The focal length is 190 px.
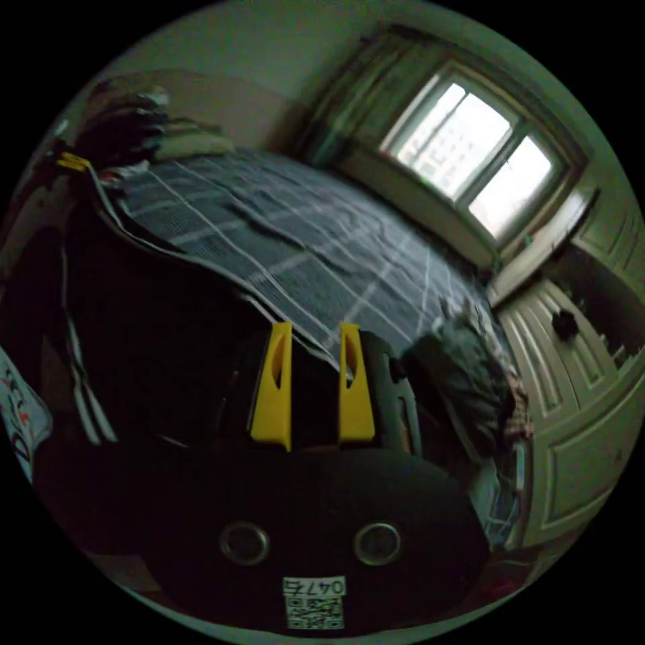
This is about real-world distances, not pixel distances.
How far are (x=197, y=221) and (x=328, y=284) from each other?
0.417 metres

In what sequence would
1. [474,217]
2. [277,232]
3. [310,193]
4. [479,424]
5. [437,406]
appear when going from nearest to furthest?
1. [479,424]
2. [437,406]
3. [277,232]
4. [310,193]
5. [474,217]

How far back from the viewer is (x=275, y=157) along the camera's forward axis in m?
1.214

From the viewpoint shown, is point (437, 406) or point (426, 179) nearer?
point (437, 406)

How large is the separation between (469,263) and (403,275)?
1645 millimetres

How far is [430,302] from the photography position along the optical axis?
0.733 meters

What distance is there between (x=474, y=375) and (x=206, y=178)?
3.889 feet

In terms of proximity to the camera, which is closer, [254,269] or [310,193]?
[254,269]

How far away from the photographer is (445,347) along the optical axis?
0.385 metres

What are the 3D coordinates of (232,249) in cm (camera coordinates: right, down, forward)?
(-21.3, -18.8, 41.4)

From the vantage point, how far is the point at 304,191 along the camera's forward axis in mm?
872

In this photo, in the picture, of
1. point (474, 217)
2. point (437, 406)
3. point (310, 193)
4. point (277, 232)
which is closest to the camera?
point (437, 406)

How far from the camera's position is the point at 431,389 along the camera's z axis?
39.4 cm

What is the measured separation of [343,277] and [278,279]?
206mm

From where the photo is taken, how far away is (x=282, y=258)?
47.4 cm

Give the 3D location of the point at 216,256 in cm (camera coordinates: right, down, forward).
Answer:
(-23.8, -16.1, 38.2)

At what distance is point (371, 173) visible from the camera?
1.594 m

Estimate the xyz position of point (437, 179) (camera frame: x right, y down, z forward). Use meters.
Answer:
(1.298, -1.635, 1.483)

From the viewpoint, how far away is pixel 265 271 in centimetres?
42.0

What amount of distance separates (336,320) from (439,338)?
251 mm

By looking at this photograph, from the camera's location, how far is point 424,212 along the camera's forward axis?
1.611 metres

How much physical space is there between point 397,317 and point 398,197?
182.2 cm

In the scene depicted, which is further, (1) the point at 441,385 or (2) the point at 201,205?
(2) the point at 201,205
